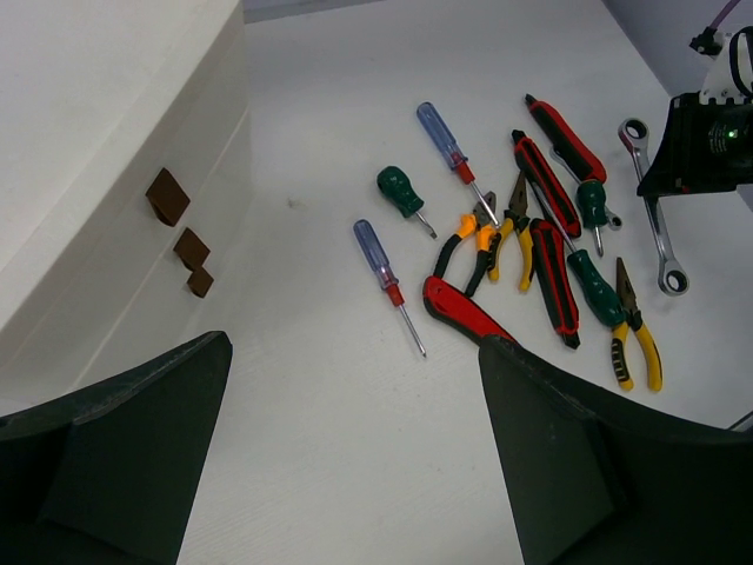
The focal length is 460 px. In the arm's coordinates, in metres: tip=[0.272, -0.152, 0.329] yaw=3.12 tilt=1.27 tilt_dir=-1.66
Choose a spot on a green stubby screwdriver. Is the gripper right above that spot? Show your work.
Green stubby screwdriver: pixel (400, 191)
Where the gripper would land: (291, 427)
Offset right in the image ≈ 0.100 m
Offset up in the image ≈ 0.251 m
Image right, in the arm's axes = (cos(yaw), sin(yaw)) = (cos(3.12), sin(3.12)) = (-1.000, 0.022)
Image up, in the arm's axes = (-sin(yaw), cos(yaw)) = (-0.022, -1.000)
Move = offset right × image right + offset up × image up = 0.100 × (-1.000, 0.022) + 0.251 × (-0.022, -1.000) = (-0.106, -0.249) m
Goal = tip + move = (0.272, -0.152) + (-0.106, -0.249) = (0.166, -0.401) m
Length of the move = √((-0.106)² + (-0.249)²) = 0.271 m
Lined up (within 0.02 m)? 0.271 ≥ 0.02, so no
